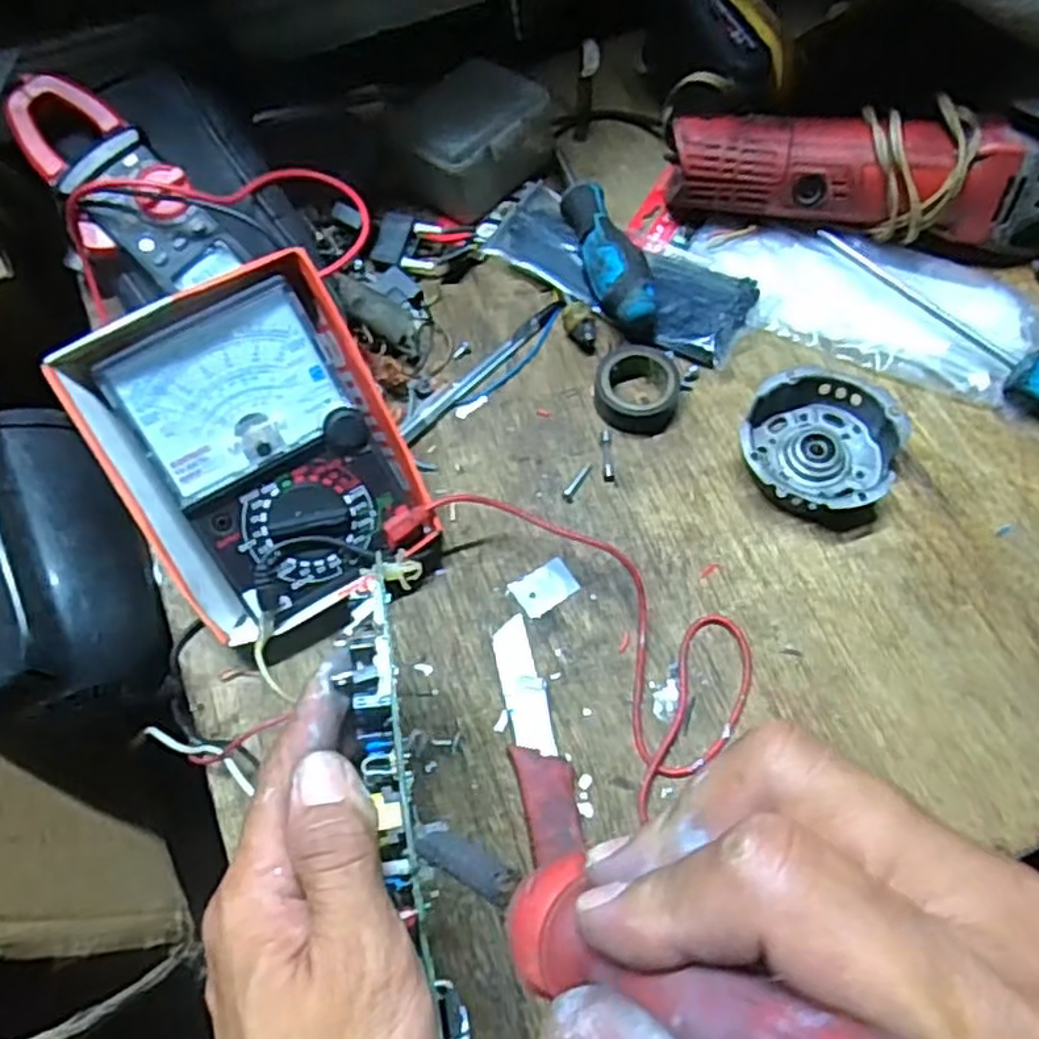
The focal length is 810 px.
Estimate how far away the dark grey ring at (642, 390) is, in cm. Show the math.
Edges: (637, 345), (637, 436)
Physical size across the line of sight ≈ 5.4 cm
Size in the image = 436 − 345 = 91 px
Depth = focal length × physical size ÷ size in the image = 810 × 5.4 ÷ 91 = 48.1 cm
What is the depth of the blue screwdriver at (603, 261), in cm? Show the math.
Edges: (584, 182), (643, 344)
Physical size across the line of sight ≈ 10.9 cm
Size in the image = √((643 − 584)² + (344 − 182)²) = 172 px
Depth = focal length × physical size ÷ size in the image = 810 × 10.9 ÷ 172 = 51.3 cm
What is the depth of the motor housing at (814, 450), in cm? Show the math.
Edges: (744, 417), (895, 478)
Physical size across the line of sight ≈ 9.1 cm
Size in the image = √((895 − 744)² + (478 − 417)²) = 163 px
Depth = focal length × physical size ÷ size in the image = 810 × 9.1 ÷ 163 = 45.2 cm
